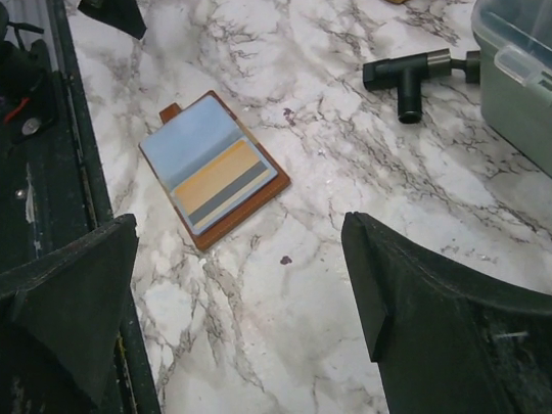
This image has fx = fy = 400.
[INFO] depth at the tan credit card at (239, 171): 38 cm
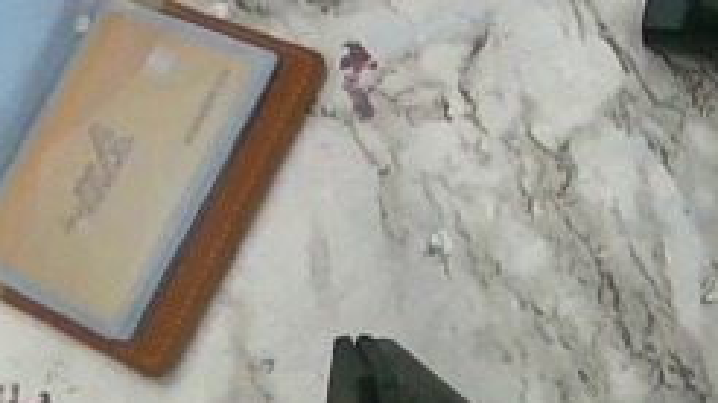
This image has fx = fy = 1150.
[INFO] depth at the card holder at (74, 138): 34 cm
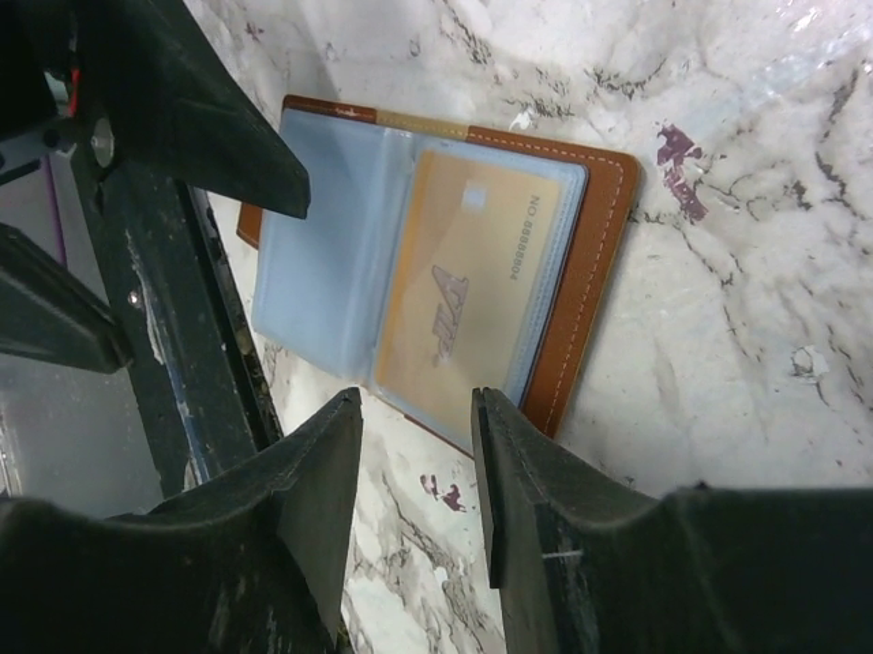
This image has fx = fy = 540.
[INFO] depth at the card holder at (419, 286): 18 cm
